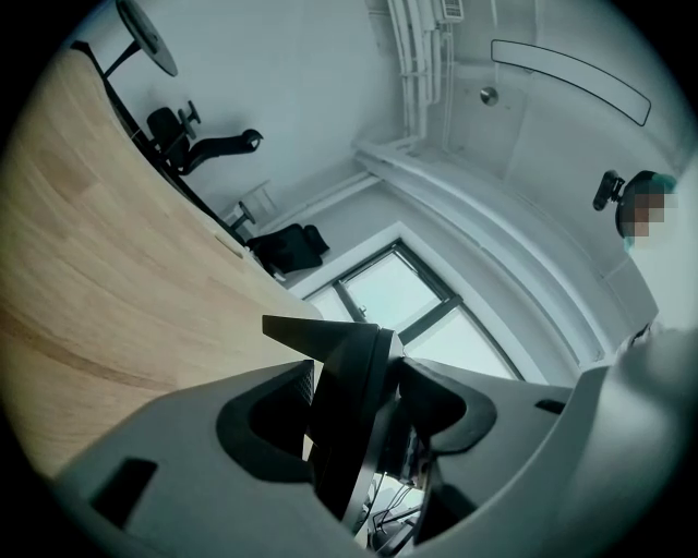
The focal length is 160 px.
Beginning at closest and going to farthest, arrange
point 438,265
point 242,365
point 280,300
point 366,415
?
point 366,415 → point 242,365 → point 280,300 → point 438,265

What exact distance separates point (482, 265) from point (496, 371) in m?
0.935

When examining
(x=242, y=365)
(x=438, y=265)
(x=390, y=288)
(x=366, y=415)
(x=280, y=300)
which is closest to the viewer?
(x=366, y=415)

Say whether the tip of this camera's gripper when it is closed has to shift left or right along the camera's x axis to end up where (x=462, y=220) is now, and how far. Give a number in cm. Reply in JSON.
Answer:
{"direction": "right", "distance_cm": 83.3}

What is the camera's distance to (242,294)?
1.124 feet

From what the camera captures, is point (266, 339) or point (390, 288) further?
point (390, 288)

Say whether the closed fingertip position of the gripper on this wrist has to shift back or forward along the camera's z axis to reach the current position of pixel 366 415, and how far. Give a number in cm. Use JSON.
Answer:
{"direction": "back", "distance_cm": 4.1}

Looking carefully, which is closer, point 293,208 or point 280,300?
point 280,300

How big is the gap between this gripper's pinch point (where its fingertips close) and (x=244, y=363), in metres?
0.243

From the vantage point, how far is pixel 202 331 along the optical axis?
186 mm

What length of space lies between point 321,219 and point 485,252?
168.8cm

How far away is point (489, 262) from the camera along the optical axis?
115.2cm

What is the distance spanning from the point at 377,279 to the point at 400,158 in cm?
119.6

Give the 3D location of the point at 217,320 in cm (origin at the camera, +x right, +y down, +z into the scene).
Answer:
(-22.9, 7.2, 22.8)

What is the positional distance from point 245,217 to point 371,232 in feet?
3.659

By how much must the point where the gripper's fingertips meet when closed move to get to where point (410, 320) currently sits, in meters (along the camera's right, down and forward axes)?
(0.505, 0.329, 1.310)

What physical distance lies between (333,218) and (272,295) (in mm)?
1522

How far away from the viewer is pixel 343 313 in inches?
63.55

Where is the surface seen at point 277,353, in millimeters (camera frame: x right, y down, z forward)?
(-171, 170, 335)

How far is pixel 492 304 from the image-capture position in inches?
40.84

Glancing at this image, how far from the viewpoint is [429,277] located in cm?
152.2

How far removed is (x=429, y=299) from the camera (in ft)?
4.852

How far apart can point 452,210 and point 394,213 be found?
640 mm

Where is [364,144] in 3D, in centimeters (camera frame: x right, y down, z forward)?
(12.8, -152.9, 157.3)

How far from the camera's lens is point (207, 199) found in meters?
1.303

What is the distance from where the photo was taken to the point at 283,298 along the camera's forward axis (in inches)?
22.31
